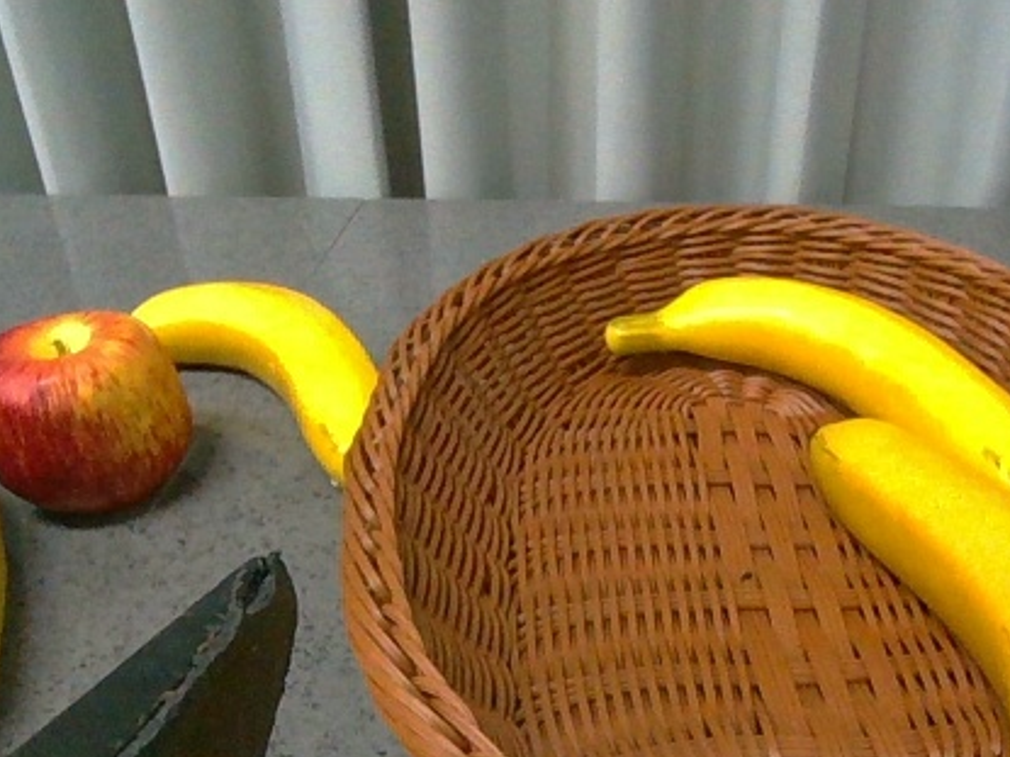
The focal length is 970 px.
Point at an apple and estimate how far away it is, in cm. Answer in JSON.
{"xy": [76, 400], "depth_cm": 33.1}
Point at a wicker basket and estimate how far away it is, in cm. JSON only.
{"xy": [682, 699], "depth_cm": 27.2}
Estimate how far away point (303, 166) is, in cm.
67.9
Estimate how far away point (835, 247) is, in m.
0.423
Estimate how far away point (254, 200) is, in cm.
64.3
